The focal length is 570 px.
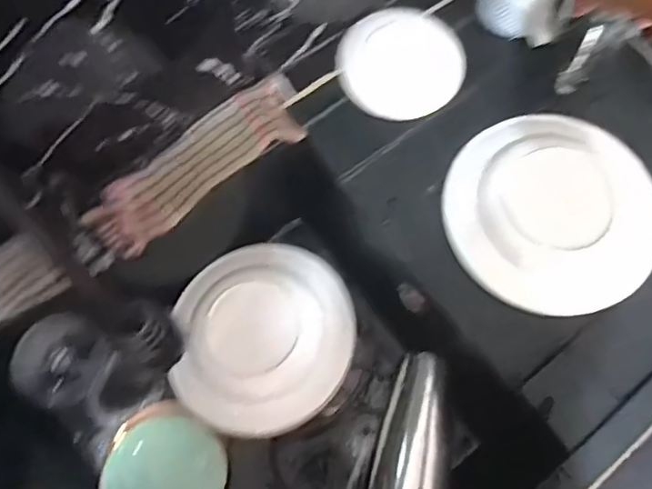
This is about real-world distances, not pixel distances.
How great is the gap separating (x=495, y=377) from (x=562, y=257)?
5.50 inches

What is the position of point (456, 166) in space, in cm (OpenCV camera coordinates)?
(14.6, -8.7, 63.5)

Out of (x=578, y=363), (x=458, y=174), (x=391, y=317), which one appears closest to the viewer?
(x=578, y=363)

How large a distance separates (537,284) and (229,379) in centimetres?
36.0

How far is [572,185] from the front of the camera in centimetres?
57.9

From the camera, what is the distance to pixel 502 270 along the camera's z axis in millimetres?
576

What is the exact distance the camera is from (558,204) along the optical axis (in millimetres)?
570

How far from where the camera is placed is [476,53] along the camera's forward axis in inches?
29.30

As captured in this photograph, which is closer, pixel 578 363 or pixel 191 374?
pixel 578 363

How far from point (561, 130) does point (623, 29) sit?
11.5 cm

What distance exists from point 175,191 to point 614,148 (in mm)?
478

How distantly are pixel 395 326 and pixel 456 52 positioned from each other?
33.4 centimetres

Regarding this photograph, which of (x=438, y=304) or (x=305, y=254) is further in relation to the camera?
(x=305, y=254)

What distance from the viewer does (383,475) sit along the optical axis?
59.0 centimetres

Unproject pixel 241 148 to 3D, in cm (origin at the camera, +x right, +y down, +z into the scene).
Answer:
(-9.2, -10.4, 62.3)

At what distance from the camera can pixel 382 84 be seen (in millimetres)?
653

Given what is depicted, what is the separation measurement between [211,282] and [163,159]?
161 millimetres

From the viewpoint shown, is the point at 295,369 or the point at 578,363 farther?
the point at 295,369

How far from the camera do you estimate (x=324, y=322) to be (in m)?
0.678

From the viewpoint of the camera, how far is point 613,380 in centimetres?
56.1

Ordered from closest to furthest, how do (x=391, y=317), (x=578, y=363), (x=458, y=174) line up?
(x=578, y=363)
(x=458, y=174)
(x=391, y=317)

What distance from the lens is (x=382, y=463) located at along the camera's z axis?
59.7 centimetres

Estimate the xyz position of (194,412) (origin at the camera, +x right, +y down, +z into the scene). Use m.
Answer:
(-0.155, 0.197, 0.675)
